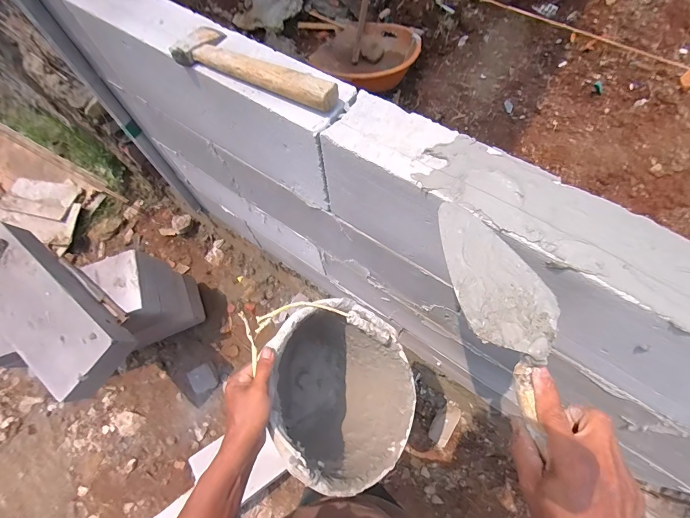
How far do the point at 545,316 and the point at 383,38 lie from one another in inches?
62.20

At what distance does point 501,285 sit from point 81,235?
6.136ft

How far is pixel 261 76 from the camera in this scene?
45.7 cm

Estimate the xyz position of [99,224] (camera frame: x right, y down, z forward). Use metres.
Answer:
(-1.170, -0.166, 1.598)

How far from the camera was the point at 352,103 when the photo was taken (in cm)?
46.8

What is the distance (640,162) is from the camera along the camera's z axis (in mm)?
1097

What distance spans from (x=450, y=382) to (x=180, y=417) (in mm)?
1018

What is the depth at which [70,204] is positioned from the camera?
1.594 metres

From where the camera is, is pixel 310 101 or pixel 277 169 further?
pixel 277 169

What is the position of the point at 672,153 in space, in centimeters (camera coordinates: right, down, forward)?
(104.5, -33.7, 106.9)

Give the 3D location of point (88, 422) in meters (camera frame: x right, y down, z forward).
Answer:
(-0.996, 0.635, 1.301)

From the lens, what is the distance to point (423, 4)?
147.7 centimetres

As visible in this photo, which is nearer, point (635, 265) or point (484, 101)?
point (635, 265)

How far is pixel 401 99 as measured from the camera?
151.7 cm

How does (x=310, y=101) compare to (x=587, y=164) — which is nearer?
(x=310, y=101)

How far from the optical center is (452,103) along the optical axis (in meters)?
1.399

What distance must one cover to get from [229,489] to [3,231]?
1132 millimetres

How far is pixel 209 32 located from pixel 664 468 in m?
1.048

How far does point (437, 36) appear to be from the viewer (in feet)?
4.939

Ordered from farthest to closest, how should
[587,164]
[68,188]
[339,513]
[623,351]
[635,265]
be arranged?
[68,188], [587,164], [339,513], [623,351], [635,265]

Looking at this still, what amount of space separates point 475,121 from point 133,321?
1.465 m

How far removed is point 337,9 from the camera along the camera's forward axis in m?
1.595

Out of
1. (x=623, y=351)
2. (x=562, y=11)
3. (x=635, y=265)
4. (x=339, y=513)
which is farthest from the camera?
(x=562, y=11)
